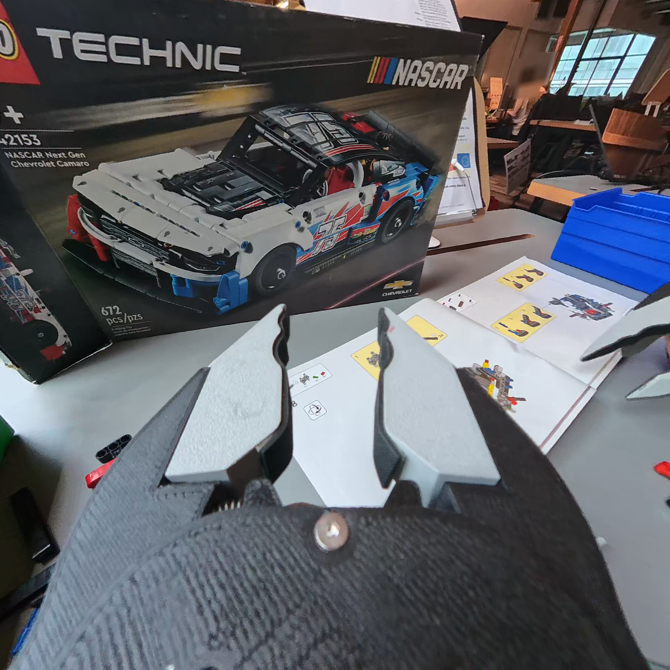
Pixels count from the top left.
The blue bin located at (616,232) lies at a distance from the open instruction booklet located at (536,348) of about 0.293 m.
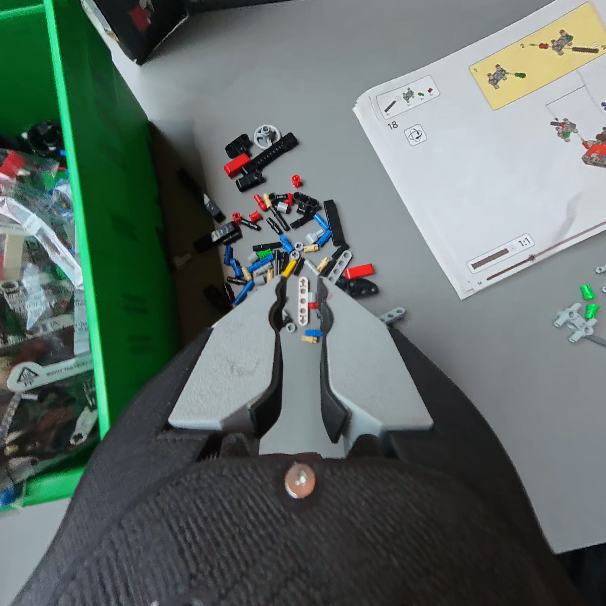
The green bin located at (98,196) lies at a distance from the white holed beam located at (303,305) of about 0.141 m.
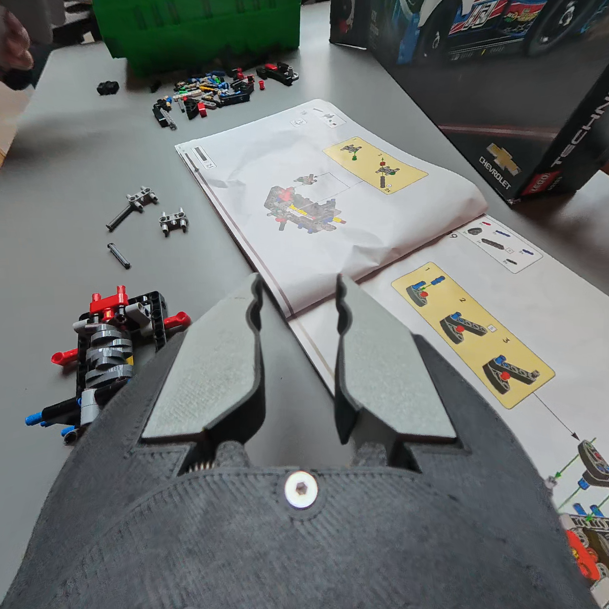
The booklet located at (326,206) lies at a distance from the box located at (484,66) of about 0.183 m.
